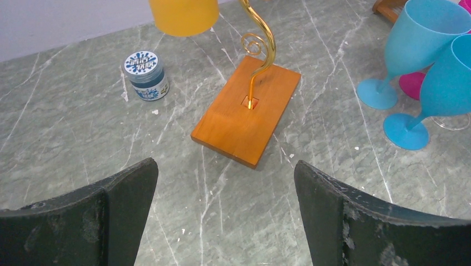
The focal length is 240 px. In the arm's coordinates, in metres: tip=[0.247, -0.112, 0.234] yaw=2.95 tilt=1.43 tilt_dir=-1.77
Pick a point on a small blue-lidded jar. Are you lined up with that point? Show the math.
Small blue-lidded jar: at (143, 65)
Going straight down, the gripper lands at: (231, 227)
Offset right in the picture ~ -0.155 m
Offset up in the picture ~ 0.253 m
Picture right, in the arm's axes = (cos(yaw), sin(yaw)) = (cos(2.95), sin(2.95)) = (-0.982, 0.190)
Picture up, in the arm's axes = (-sin(yaw), cos(yaw)) = (-0.190, -0.982)
Move = offset right * picture right + offset up * picture up = -0.155 * (-0.982, 0.190) + 0.253 * (-0.190, -0.982) = (0.104, -0.278) m
Target = tip + move = (0.247, -0.112) + (0.104, -0.278) = (0.351, -0.390) m
Length of the move = sqrt(0.104**2 + (-0.278)**2) = 0.297 m
Lined up (within 0.02 m)? 0.297 >= 0.02, so no
